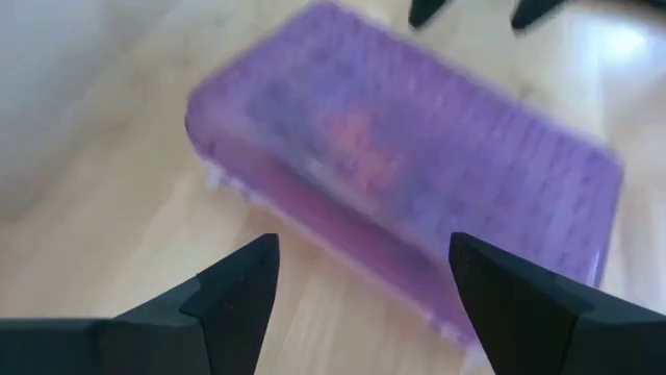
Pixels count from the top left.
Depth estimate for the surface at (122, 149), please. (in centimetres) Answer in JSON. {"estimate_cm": 21.0}
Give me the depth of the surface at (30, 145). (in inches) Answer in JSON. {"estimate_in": 8.0}
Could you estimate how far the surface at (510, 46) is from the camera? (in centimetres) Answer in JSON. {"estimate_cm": 32.8}
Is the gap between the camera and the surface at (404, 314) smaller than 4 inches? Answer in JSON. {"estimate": false}
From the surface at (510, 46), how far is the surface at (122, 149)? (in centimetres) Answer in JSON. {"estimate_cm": 34.7}
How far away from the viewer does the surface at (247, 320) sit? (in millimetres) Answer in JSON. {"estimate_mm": 79}
